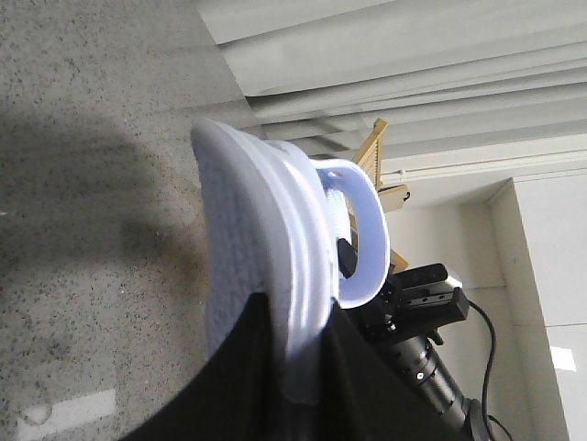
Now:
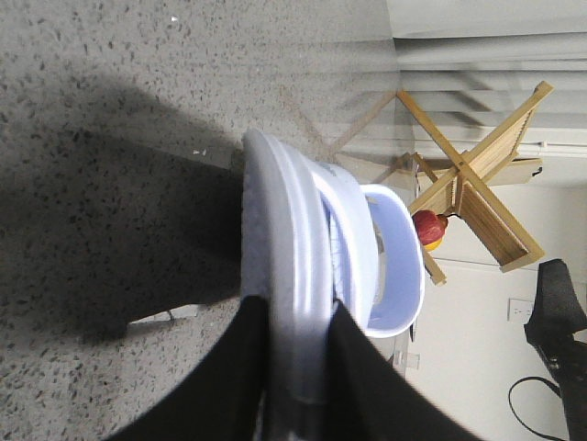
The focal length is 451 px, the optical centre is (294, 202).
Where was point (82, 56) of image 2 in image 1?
out of view
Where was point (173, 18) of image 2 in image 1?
out of view
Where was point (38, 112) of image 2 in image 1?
out of view
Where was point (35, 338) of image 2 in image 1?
out of view
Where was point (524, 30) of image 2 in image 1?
[352, 78]
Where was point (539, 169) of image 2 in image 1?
[408, 194]
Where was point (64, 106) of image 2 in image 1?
out of view
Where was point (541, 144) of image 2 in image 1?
[400, 172]
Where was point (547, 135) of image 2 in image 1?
[401, 163]
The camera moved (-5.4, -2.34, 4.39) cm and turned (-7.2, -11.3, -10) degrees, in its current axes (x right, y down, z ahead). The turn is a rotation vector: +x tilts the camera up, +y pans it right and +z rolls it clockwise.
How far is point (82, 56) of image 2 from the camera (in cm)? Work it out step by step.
In image 1: out of view, so can't triangulate
Depth ≈ 15.7 cm
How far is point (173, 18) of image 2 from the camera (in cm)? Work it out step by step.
In image 1: out of view, so can't triangulate
Depth ≈ 20.3 cm
